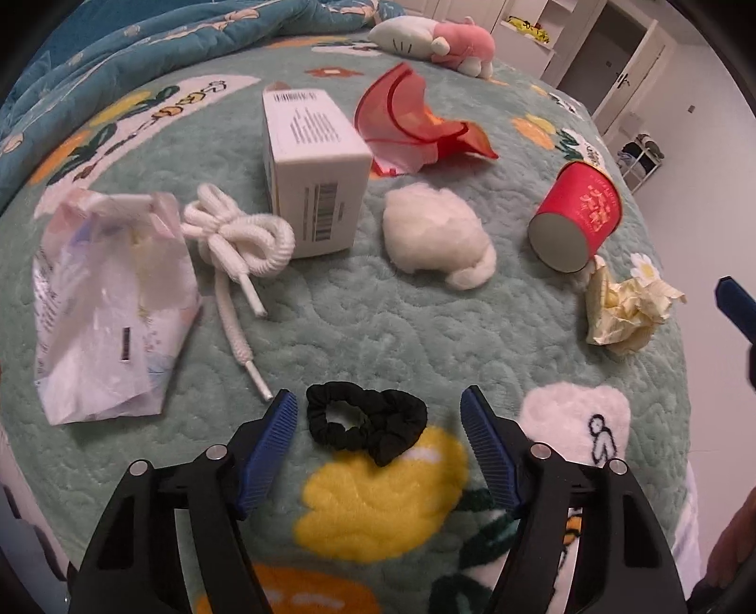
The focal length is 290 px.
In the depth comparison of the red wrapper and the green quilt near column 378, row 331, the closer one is the green quilt.
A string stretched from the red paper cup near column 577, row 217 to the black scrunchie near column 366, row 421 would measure 17.6 cm.
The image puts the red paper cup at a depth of 14.7 cm.
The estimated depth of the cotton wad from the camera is 14.8 cm.
